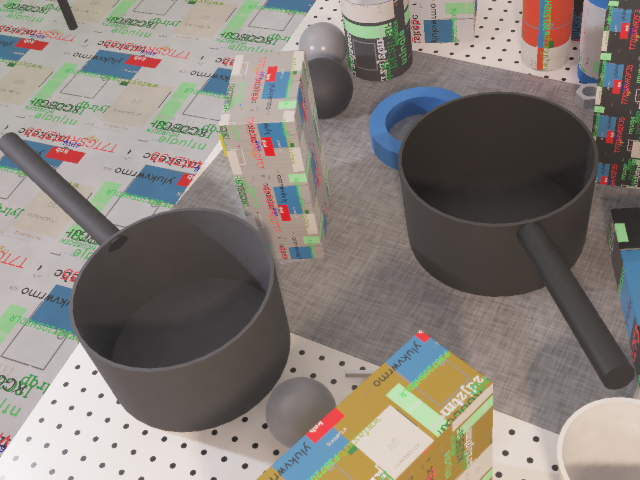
I want to know how far the ball at (x=330, y=87) is from the pot at (x=508, y=182). -> I get 8.3 in.
Camera distance of the point at (x=427, y=356)? -> Close to 21.6 in.
How far away does the pot at (x=508, y=182) sit from the point where this was shot? -> Maybe 33.7 in.
How far does the ball at (x=330, y=87) lie from the point of view of this shot? -> 36.1 in or so.
What's the distance to the point at (x=151, y=223) from the camera position? -> Roughly 30.2 in.
How much distance separates the camera from the box at (x=278, y=151)? -> Maybe 28.8 in.
